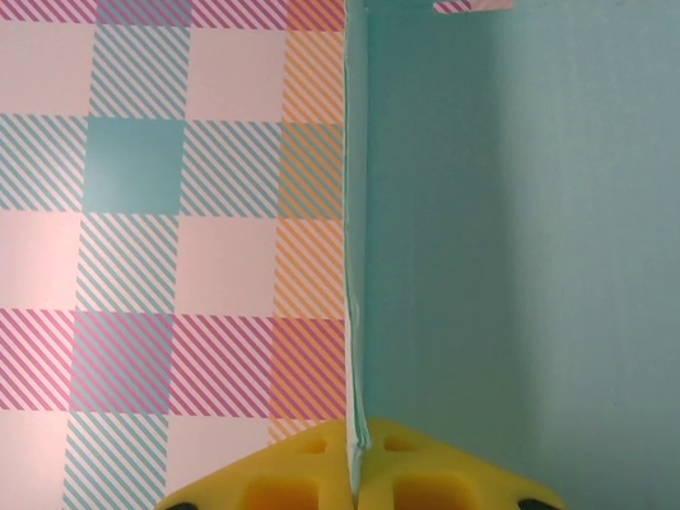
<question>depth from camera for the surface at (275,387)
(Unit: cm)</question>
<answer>Approx. 43.7cm.</answer>
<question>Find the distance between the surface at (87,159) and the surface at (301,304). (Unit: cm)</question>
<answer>Approx. 23.5cm.</answer>
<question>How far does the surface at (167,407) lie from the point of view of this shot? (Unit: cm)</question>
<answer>Approx. 43.8cm.</answer>
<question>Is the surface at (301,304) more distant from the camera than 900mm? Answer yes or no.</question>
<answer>No.</answer>
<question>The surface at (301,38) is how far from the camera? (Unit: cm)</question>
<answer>Approx. 46.1cm.</answer>
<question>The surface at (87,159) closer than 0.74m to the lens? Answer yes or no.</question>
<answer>Yes.</answer>
